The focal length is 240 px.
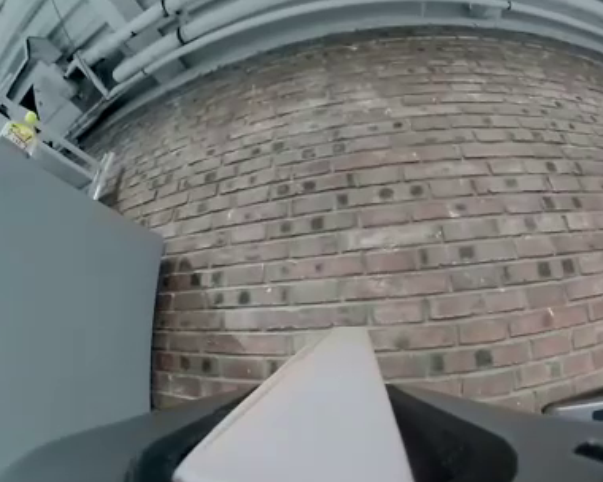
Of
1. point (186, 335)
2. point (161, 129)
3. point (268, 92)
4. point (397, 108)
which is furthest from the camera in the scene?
point (161, 129)

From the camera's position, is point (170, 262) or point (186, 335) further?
point (170, 262)

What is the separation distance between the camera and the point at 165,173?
34.85 inches

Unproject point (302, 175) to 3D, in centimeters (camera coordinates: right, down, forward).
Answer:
(0.1, -18.9, 68.2)

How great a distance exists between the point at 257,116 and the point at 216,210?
397 mm

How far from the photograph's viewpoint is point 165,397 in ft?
1.778

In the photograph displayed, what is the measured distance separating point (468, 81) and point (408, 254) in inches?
28.27

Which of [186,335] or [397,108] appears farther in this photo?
[397,108]

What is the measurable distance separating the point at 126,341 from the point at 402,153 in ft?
2.809

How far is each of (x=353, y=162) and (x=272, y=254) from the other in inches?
13.29

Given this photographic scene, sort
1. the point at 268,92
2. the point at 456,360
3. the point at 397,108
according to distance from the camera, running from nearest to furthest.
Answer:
the point at 456,360
the point at 397,108
the point at 268,92

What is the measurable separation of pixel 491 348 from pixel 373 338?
26.0 centimetres

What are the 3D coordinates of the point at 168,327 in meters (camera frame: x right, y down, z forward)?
(-0.388, 0.241, 0.621)

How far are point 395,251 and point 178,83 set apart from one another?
4.929ft

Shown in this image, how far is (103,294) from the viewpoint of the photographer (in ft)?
1.455

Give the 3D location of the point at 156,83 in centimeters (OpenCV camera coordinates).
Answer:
(-94.2, -104.5, 132.3)

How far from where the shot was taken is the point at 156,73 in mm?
1240

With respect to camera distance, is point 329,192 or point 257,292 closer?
point 257,292

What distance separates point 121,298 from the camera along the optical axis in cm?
48.5

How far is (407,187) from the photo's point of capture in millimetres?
579

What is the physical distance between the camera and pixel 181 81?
1216mm

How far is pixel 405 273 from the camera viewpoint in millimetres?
501

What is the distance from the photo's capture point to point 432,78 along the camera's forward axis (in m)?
0.713
